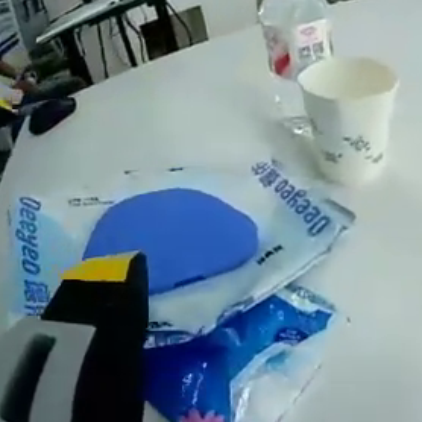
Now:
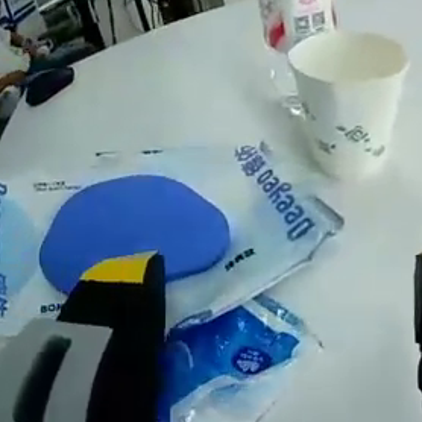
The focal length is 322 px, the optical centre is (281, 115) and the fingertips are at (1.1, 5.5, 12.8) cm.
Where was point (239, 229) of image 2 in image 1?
[266, 230]
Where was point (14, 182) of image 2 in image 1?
[47, 199]
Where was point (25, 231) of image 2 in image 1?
[62, 243]
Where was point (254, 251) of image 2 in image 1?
[281, 246]
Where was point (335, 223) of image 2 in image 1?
[349, 218]
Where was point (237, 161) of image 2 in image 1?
[254, 175]
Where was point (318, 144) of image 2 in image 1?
[324, 156]
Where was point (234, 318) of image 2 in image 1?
[270, 304]
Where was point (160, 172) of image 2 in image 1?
[187, 185]
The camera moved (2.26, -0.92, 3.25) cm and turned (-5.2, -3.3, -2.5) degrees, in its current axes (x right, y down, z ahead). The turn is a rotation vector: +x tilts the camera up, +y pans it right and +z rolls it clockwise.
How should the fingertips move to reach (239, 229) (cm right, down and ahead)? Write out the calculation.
Match in image 1: (266, 230)
Lens distortion: small
Without the rotation = (266, 230) rotated by (5.2, 3.3, 2.5) degrees = (280, 198)
Disparity in x = 280 - 239 = 41 px
Pixels from centre = 280 - 281 = -1 px
Depth = (focal length * move right - pixels from centre * move ahead) / disparity = (322 * 2.26 - (-1) * 3.25) / 41 = (727.72 - (-3.25)) / 41 = 730.97 / 41 = 17.8 cm
Right of the camera ~ -2.5 cm
Down from the camera ~ 6.7 cm
From the fingertips = (right, down, depth) - fingertips = (-2.5, 6.7, 17.8) - (1.1, 5.5, 12.8) = (-3.6, 1.2, 5.0) cm
Would the fingertips close on that exact spot? no
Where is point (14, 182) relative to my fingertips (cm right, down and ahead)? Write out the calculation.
Match in image 1: (47, 199)
Lens distortion: too large to triangulate
Depth ~ 15.3 cm
Right of the camera ~ -17.5 cm
Down from the camera ~ 4.4 cm
From the fingertips = (right, down, depth) - fingertips = (-17.5, 4.4, 15.3) - (1.1, 5.5, 12.8) = (-18.6, -1.1, 2.5) cm
Would the fingertips close on that exact spot? no
